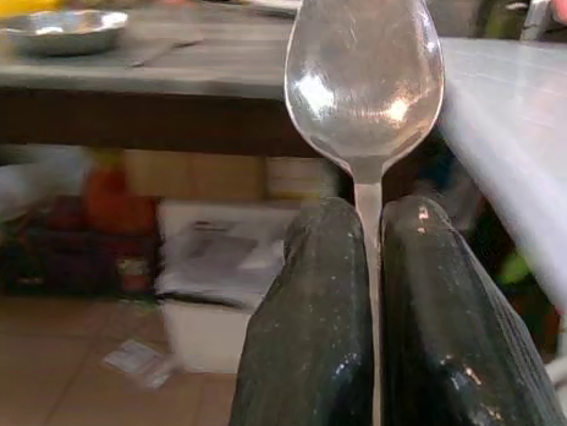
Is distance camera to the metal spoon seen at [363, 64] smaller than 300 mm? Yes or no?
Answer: Yes
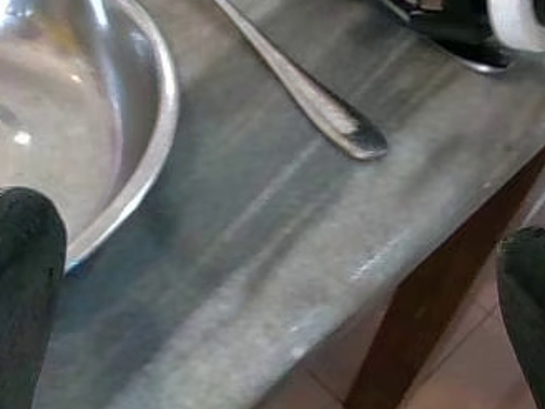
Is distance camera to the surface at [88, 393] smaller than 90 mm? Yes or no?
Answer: No
